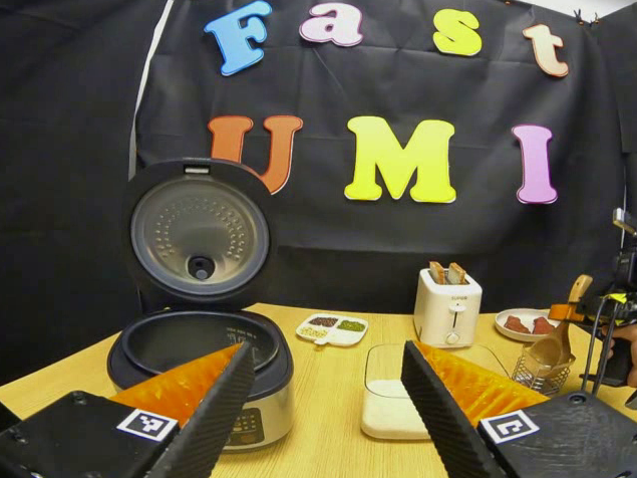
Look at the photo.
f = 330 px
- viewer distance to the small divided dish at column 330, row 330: 70.4 centimeters
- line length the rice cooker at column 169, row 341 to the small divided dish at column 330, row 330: 39.3 centimeters
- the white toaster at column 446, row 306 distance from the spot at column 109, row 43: 128.1 centimeters
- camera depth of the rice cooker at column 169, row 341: 39.7 centimeters
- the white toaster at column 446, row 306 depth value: 57.3 centimeters
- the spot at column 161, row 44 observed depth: 88.2 centimeters
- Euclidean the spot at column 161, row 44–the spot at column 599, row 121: 162.5 centimeters
